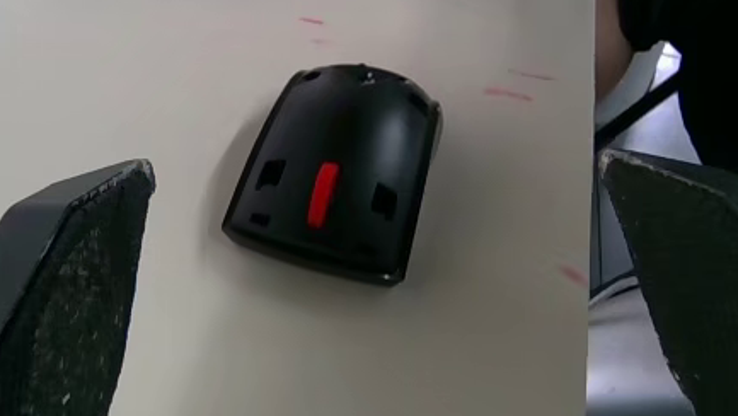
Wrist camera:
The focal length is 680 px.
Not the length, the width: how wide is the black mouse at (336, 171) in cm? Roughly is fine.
roughly 6 cm
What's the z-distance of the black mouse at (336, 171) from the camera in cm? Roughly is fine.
Depth: 21 cm.
